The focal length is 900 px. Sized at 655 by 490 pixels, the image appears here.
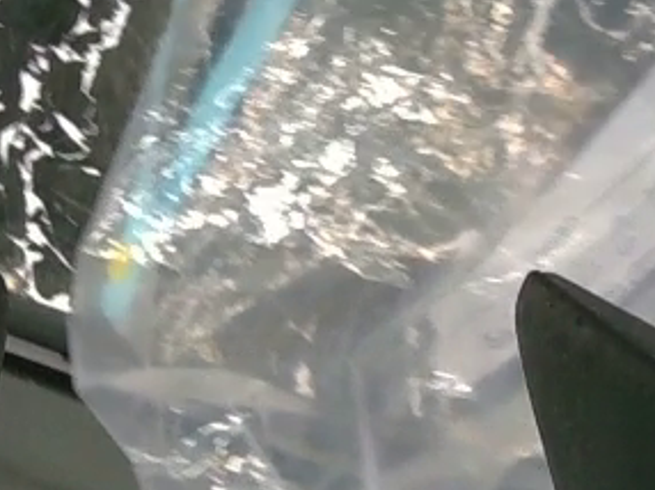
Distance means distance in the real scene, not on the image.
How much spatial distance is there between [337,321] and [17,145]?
5.23 inches

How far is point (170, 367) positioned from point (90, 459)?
66 mm

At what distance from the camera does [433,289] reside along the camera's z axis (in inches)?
11.77

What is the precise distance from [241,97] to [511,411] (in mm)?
139

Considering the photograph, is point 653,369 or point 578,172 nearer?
point 653,369

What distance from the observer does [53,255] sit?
0.34 metres

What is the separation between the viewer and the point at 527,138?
0.27 m

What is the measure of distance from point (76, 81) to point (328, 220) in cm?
9.9

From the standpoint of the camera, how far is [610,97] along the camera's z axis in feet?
0.84

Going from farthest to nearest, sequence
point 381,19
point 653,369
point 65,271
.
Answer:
point 65,271 > point 381,19 > point 653,369

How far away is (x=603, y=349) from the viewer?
119 millimetres

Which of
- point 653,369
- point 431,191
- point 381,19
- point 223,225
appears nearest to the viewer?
point 653,369

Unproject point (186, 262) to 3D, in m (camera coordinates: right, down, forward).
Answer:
(-0.051, 0.006, 0.322)

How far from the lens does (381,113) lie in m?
0.28

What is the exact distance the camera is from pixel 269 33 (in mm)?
275

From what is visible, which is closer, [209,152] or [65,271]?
[209,152]

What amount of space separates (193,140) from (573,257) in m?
0.13

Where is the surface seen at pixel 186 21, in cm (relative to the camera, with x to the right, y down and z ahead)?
(-4.5, -7.1, 28.1)

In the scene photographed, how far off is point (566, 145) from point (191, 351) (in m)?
0.16

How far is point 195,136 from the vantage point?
0.30m

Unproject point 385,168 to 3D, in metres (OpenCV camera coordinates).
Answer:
(0.018, -0.024, 0.284)

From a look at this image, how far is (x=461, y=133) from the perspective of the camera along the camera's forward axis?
273 mm

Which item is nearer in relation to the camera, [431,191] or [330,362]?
[431,191]
